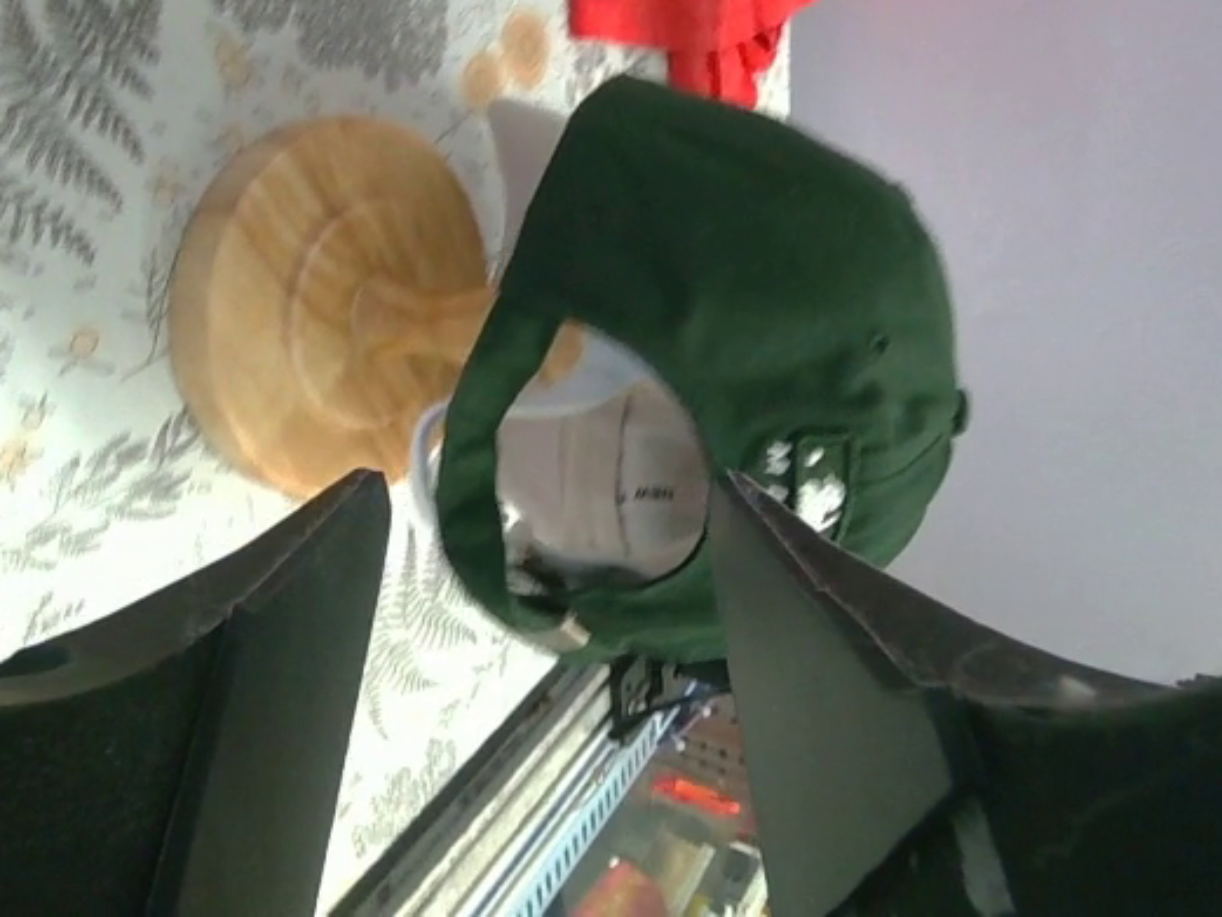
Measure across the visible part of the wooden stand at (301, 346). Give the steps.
Actual size ≈ 14.9 cm
Endpoints: (242, 472), (404, 128)
Size in pixels = √((404 − 242)² + (472 − 128)²) = 380 px
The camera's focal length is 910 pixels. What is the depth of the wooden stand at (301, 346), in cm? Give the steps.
Distance from the camera = focal length × actual size ÷ size in pixels = 910 × 14.9 ÷ 380 = 35.7 cm
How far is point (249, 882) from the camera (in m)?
0.083
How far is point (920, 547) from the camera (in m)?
0.927
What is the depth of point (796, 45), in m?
0.808
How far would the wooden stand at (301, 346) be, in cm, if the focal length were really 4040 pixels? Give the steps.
Distance from the camera = focal length × actual size ÷ size in pixels = 4040 × 14.9 ÷ 380 = 158.4 cm
